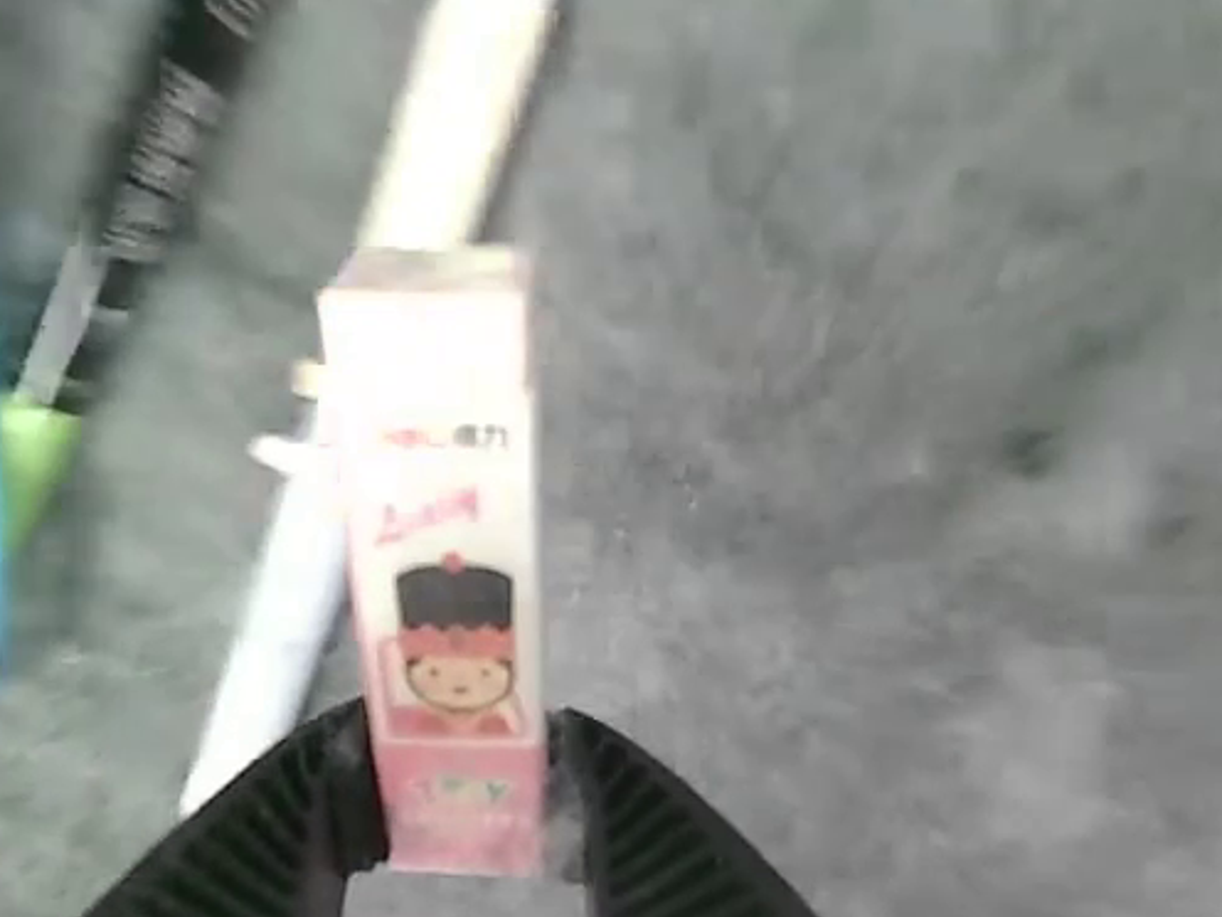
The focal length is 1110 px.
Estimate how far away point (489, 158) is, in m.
0.136
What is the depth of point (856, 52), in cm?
13.6
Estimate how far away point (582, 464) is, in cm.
16.1
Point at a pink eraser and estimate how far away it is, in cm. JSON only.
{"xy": [424, 329], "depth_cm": 9.2}
